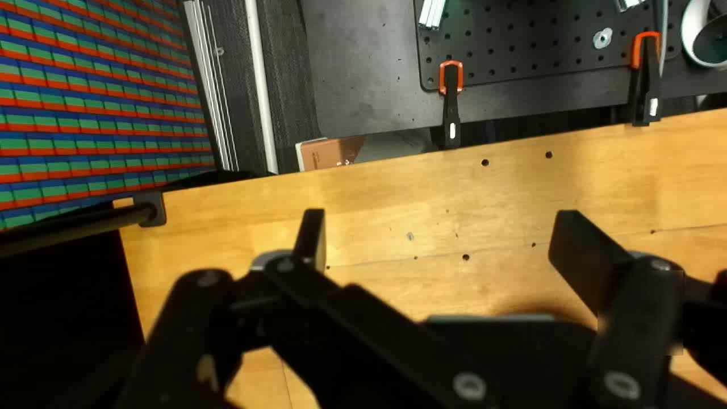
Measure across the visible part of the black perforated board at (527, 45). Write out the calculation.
True span ≈ 26.6 cm
Edge pixels: (418, 45), (631, 45)
Span in pixels = 631 - 418 = 213 px
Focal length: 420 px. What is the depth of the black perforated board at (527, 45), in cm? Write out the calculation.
Distance = focal length · true span / span in pixels = 420 · 26.6 / 213 = 52.5 cm
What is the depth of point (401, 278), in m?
0.597
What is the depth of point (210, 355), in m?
0.083
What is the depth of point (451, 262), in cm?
58.3
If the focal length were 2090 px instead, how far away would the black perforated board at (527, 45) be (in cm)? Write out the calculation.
Distance = focal length · true span / span in pixels = 2090 · 26.6 / 213 = 261.0 cm
